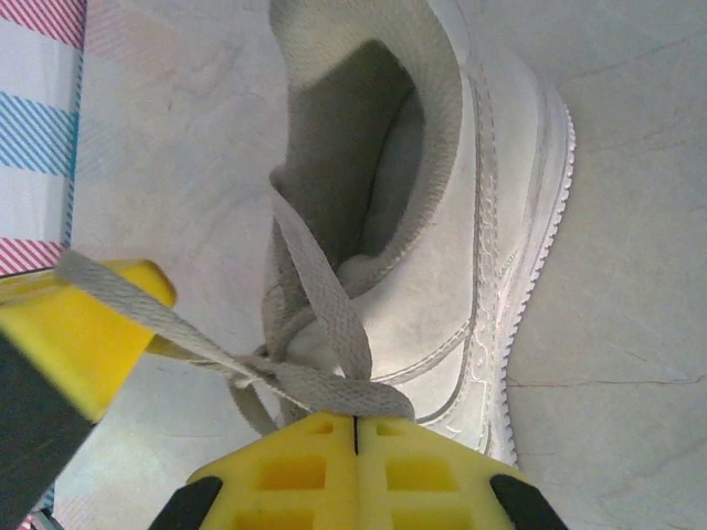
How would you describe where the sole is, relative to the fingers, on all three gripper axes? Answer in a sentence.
In the tool frame, the sole is offset from the fingertips by 3.1 inches to the right, 1.4 inches up and 3.9 inches forward.
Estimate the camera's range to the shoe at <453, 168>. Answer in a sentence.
The photo places the shoe at <453, 168> at a depth of 4.2 inches.
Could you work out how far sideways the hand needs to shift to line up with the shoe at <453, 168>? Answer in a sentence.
Measured left/right from the fingertips, the shoe at <453, 168> sits 1.0 inches to the right.
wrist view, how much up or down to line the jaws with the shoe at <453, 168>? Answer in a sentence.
Looking through the wrist camera, the vertical separation between the gripper's forward line and the shoe at <453, 168> is 1.8 inches up.
